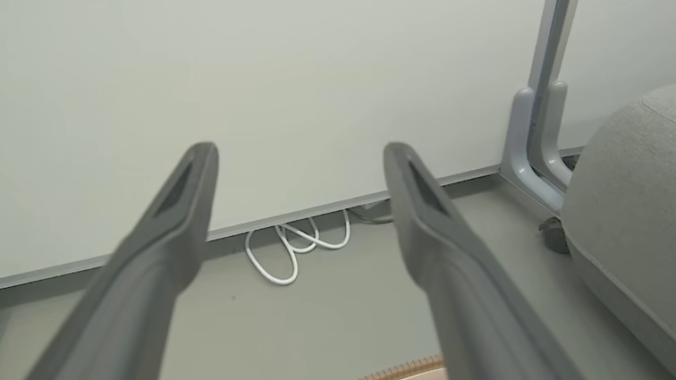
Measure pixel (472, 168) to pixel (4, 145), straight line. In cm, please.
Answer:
77.3 cm
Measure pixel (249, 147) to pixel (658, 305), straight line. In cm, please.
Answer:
56.0 cm
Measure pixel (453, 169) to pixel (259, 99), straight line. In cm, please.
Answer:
41.4 cm
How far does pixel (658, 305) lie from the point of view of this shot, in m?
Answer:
0.542 m
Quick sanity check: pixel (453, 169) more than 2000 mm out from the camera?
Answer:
nope
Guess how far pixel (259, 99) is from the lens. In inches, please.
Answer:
24.8 in
